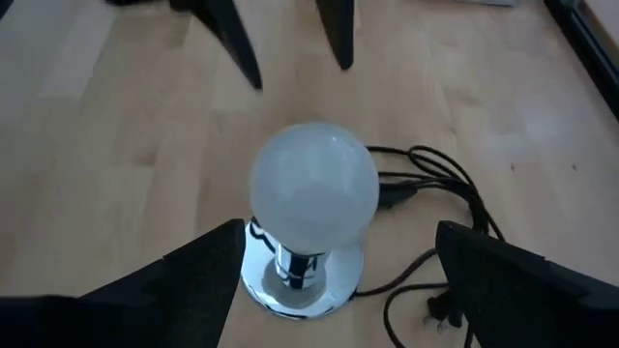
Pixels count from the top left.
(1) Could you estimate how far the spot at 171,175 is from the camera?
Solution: 0.282 metres
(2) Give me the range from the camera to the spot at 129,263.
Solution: 0.241 metres
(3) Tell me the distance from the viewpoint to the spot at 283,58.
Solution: 0.369 metres
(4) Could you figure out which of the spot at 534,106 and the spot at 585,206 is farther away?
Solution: the spot at 534,106
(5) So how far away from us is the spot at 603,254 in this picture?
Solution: 0.285 metres
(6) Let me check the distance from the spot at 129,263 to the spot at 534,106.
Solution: 0.452 metres
